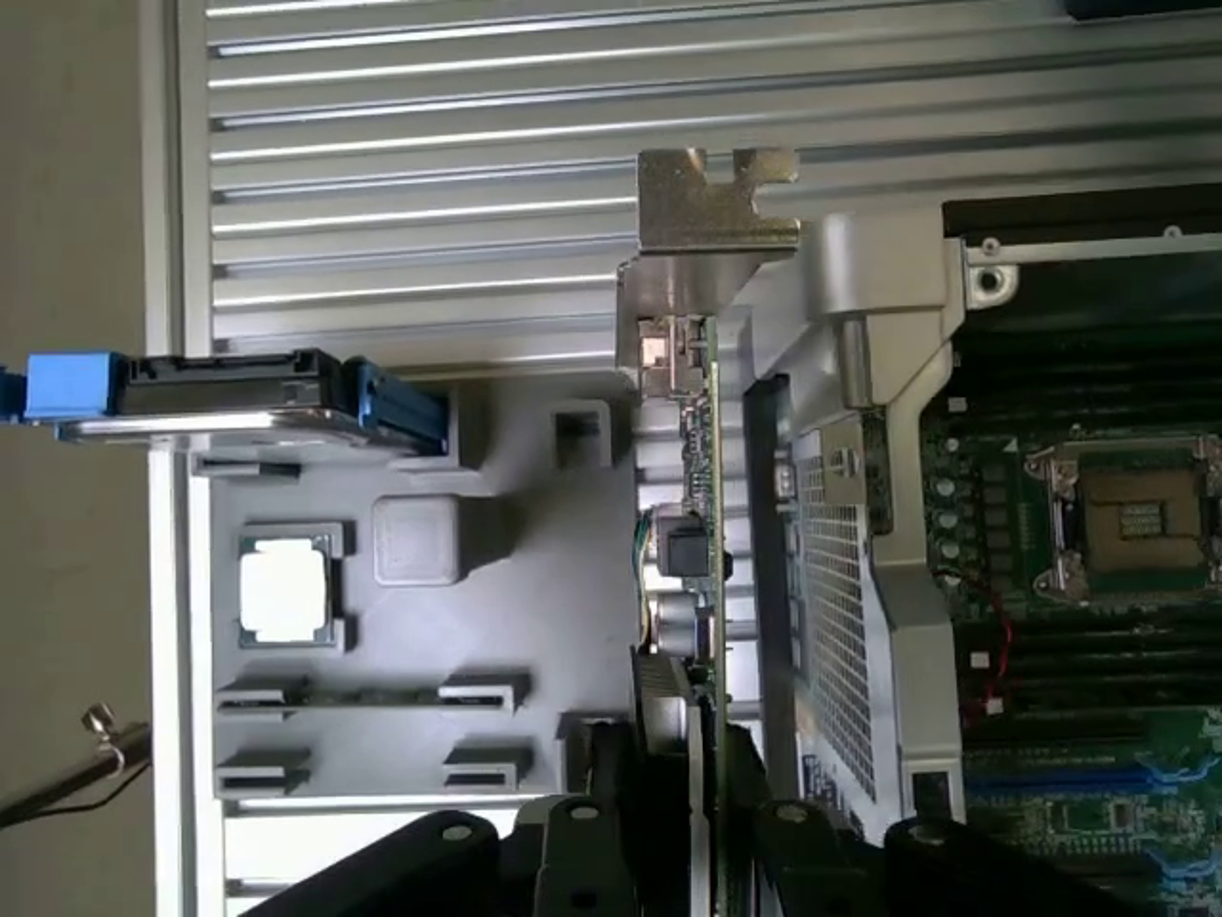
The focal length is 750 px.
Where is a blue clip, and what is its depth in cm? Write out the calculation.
Location: (69, 386)
Endpoints: (74, 354), (76, 419)
Span in pixels = sqrt((76 - 74)^2 + (419 - 354)^2) = 65 px
Actual span ≈ 2.0 cm
Depth = focal length * actual span / span in pixels = 750 * 2.0 / 65 = 23.1 cm
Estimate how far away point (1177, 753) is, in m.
0.34
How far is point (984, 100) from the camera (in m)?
0.39
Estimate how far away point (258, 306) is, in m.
0.40
